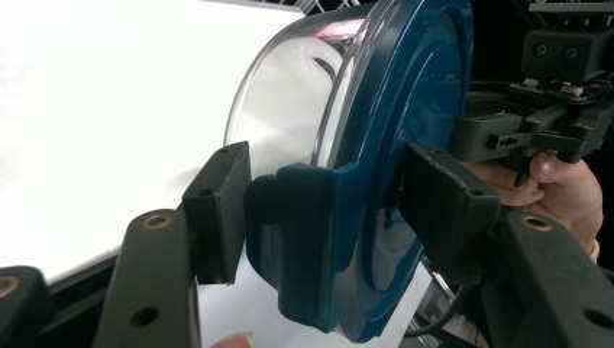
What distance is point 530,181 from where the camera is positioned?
23.3 centimetres

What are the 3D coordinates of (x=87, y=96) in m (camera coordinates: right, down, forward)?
(-0.241, -0.086, 0.343)

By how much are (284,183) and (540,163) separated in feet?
0.685

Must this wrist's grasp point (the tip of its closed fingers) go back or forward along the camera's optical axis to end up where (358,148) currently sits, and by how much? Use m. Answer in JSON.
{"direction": "back", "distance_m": 0.020}

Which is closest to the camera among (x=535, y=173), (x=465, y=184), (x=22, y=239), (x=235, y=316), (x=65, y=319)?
(x=65, y=319)

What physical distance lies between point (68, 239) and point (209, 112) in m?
0.233

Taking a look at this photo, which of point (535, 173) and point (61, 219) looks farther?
point (61, 219)

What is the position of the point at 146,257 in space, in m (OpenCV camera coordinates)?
(-0.032, 0.017, 0.063)

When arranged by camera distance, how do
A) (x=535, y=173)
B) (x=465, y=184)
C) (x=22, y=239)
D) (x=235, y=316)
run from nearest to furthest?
(x=465, y=184)
(x=535, y=173)
(x=22, y=239)
(x=235, y=316)

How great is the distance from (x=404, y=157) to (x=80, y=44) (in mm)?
421

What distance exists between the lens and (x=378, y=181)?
3.87 inches

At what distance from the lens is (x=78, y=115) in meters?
0.327

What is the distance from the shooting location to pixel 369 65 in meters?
0.090

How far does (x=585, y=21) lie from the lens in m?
0.199

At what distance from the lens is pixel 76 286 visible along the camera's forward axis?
0.066 meters

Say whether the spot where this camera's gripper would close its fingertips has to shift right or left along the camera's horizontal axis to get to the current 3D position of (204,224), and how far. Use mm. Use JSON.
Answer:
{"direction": "left", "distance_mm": 30}

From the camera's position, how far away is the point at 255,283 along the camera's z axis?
0.387 m

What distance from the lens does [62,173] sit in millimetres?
294

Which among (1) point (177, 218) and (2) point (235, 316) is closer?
(1) point (177, 218)

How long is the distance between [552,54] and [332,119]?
208mm

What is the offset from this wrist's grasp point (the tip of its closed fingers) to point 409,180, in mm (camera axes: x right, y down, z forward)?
(31, 7, 2)

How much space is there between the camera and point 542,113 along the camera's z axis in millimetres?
188

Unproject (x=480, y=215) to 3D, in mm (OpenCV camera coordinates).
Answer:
(43, 10, 78)

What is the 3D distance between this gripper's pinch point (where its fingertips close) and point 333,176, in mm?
28

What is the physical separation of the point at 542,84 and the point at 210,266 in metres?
0.253
